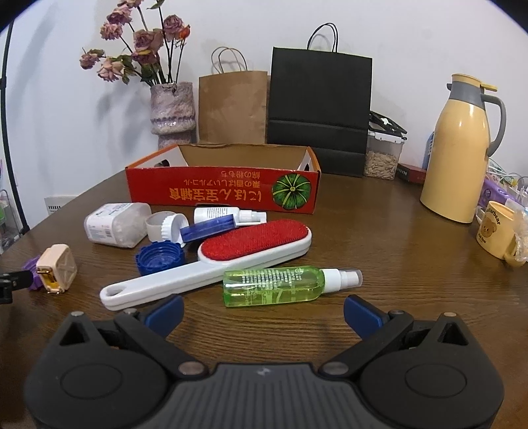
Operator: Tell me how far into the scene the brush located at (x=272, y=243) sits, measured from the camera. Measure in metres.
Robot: Looks like 0.252 m.
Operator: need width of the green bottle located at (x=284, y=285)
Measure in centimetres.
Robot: Around 3.1 cm across.
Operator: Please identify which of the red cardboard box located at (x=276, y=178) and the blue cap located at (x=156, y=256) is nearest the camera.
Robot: It looks like the blue cap is nearer.
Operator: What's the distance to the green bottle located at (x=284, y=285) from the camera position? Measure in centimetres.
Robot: Approximately 20.2 cm.
